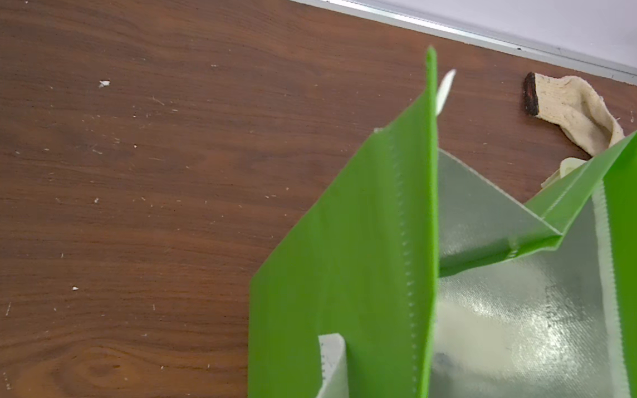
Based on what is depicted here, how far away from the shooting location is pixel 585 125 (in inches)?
18.10

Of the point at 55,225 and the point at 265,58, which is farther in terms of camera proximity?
the point at 265,58

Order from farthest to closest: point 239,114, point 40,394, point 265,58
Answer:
1. point 265,58
2. point 239,114
3. point 40,394

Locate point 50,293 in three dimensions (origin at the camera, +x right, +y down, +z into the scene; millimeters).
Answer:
(-197, 70, 323)

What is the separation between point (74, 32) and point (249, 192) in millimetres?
209

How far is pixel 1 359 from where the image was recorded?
301 mm

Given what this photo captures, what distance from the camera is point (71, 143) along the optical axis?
1.236 feet

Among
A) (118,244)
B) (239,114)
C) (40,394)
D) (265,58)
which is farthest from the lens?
(265,58)

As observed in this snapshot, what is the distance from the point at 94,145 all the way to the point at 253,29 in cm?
19.5

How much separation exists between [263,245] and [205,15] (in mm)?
245

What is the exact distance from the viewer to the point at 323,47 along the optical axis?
46.5 centimetres

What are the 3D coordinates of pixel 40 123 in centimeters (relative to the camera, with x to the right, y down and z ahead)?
(-22.4, -5.3, 38.0)

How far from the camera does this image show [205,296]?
332 millimetres

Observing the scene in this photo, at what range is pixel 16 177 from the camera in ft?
1.177

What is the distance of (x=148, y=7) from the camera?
45.0 cm

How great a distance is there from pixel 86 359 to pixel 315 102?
0.297 metres

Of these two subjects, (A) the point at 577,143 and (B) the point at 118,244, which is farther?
(A) the point at 577,143

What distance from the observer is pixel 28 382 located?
0.295 metres

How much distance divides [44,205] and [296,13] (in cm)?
30.8

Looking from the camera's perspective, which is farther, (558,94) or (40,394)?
(558,94)

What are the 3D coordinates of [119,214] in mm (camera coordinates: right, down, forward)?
(-160, 17, 354)

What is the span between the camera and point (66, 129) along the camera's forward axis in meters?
0.382

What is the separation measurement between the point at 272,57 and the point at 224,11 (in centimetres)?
6.7
